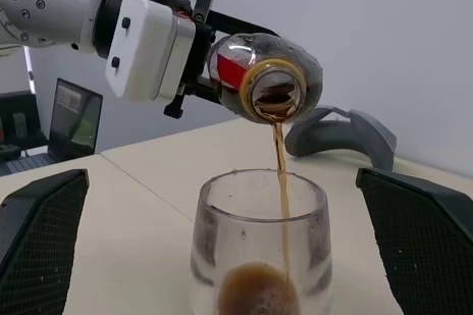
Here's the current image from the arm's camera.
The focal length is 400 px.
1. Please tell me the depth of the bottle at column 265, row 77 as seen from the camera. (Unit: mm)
Its depth is about 189 mm.
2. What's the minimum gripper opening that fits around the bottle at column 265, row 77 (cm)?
5.6 cm or so.
